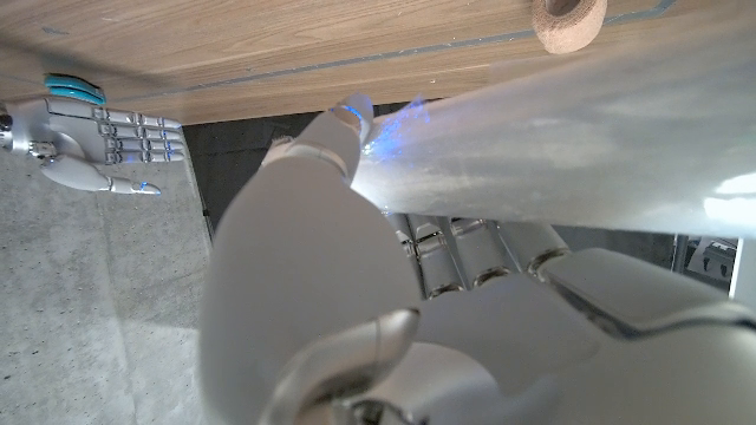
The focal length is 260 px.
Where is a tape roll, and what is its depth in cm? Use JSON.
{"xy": [568, 21], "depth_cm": 25.9}
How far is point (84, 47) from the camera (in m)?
0.384
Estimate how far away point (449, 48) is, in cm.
42.2
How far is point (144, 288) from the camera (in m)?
0.904
